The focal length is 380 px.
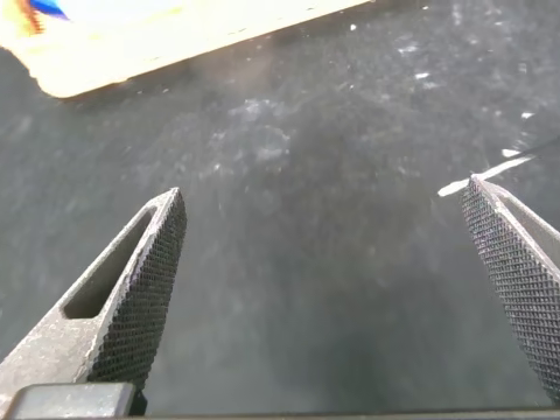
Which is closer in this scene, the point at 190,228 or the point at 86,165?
the point at 190,228

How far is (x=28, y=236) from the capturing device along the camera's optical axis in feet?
1.081

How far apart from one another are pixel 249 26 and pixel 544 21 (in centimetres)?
31.5

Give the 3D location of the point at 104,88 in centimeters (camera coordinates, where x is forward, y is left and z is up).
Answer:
(37.6, 17.3, 12.0)

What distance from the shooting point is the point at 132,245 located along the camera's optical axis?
99 mm

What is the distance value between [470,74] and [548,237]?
338 millimetres

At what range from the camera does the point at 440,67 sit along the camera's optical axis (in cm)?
37.4

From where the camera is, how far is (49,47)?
0.320 metres

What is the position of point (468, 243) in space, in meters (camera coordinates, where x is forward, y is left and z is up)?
(0.314, -0.160, -0.028)

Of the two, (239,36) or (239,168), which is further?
(239,36)

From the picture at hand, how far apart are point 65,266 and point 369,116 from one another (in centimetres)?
30.0

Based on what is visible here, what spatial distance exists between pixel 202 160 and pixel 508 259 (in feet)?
0.946

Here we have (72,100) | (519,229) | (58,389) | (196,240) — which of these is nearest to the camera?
(58,389)

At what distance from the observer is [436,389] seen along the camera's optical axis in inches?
11.02

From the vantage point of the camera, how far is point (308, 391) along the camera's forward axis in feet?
0.928

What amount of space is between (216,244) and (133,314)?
0.233 meters

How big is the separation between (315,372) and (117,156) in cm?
25.6

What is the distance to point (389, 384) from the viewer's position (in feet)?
0.925

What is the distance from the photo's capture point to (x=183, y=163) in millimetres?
347

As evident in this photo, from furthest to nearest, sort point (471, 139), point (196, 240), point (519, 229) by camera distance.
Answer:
point (471, 139) > point (196, 240) > point (519, 229)

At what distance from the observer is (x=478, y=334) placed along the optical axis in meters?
0.291

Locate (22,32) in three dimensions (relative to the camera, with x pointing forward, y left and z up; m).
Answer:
(0.338, 0.227, 0.157)

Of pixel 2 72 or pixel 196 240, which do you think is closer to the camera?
pixel 196 240
